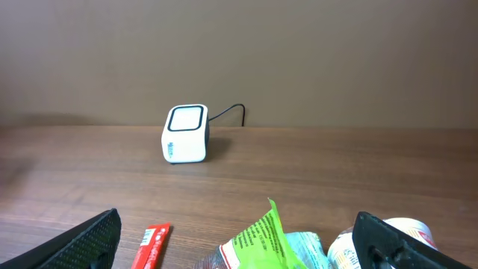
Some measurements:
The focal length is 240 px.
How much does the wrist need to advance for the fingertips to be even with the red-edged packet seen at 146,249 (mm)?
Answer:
144
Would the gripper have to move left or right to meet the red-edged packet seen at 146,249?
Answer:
left
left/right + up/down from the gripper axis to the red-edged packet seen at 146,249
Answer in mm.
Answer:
115 left / 188 down
